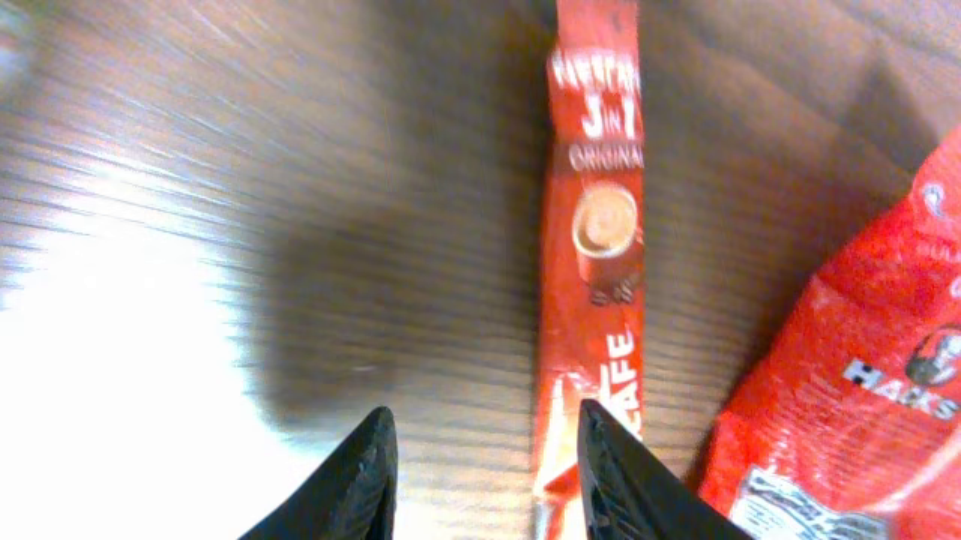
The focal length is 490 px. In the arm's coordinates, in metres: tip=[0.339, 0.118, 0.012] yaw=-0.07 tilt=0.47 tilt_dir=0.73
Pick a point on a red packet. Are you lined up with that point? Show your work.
Red packet: pixel (592, 242)
Where the gripper would land: (443, 405)
Gap right in the picture ≈ 0.026 m
Gap up in the picture ≈ 0.039 m
Picture right, in the arm's axes = (cos(yaw), sin(yaw)) = (cos(-0.07), sin(-0.07)) = (0.998, -0.070)
Picture up, in the arm's axes = (-sin(yaw), cos(yaw)) = (0.070, 0.998)
Move = gap right × picture right + gap up × picture up = 0.026 × (0.998, -0.070) + 0.039 × (0.070, 0.998) = (0.029, 0.037) m
Target = tip + move = (0.339, 0.118) + (0.029, 0.037) = (0.368, 0.155) m
Distance to move = √(0.029² + 0.037²) = 0.047 m
Lined up (within 0.02 m)? 0.047 ≥ 0.02, so no
